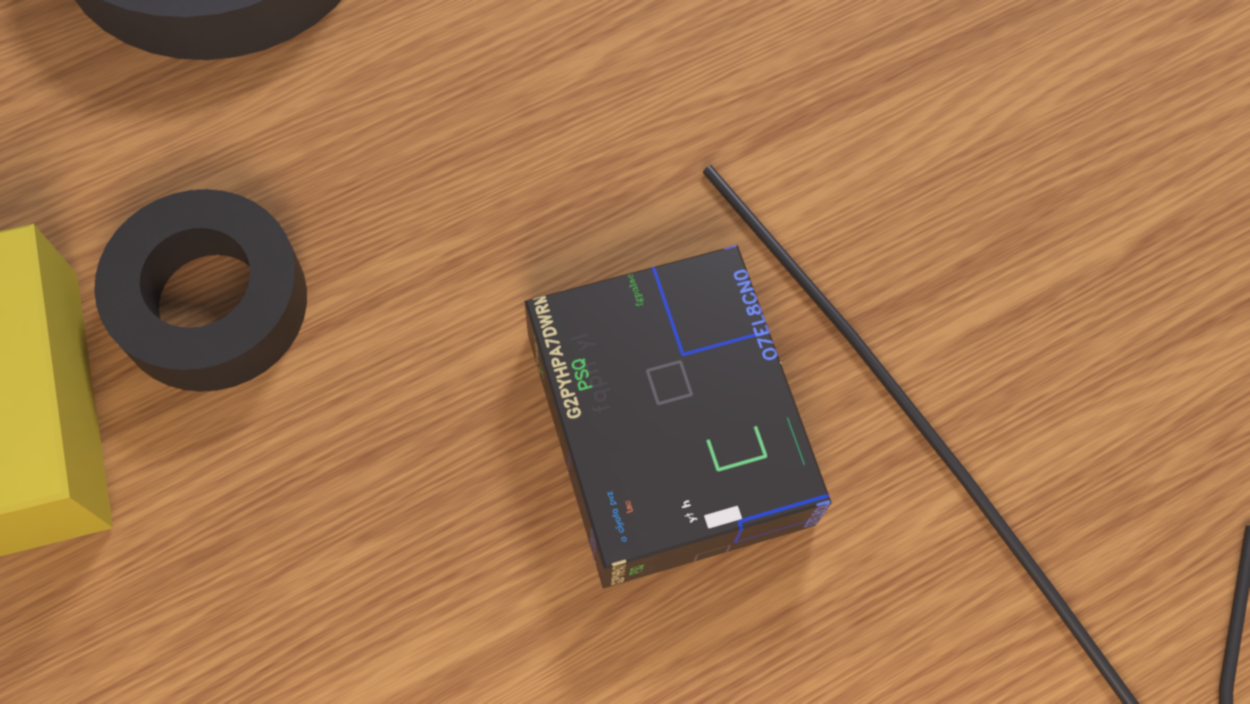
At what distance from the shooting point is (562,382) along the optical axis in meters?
0.37

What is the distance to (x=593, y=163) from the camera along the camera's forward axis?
42.6 centimetres

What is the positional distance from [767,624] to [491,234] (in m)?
0.15

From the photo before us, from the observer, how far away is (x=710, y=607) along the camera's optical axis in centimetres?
37.6

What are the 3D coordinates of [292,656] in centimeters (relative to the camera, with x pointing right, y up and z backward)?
(-9.3, -8.5, -36.7)

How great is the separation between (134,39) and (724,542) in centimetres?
25.2

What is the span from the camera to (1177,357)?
408 millimetres

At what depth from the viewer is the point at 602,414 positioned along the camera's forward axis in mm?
366

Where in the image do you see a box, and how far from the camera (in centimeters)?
(673, 415), 36.6 centimeters

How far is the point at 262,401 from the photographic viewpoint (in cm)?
39.4

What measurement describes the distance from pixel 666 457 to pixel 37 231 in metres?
0.19

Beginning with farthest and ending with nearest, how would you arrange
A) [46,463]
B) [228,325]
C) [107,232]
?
1. [107,232]
2. [228,325]
3. [46,463]

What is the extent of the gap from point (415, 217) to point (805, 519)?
0.508 feet

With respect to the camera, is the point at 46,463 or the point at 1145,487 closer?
the point at 46,463

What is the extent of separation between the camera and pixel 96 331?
15.75 inches

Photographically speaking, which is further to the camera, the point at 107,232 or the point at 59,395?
the point at 107,232

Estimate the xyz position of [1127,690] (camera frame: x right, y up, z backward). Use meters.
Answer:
(0.140, -0.094, -0.367)

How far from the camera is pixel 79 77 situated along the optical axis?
432 millimetres
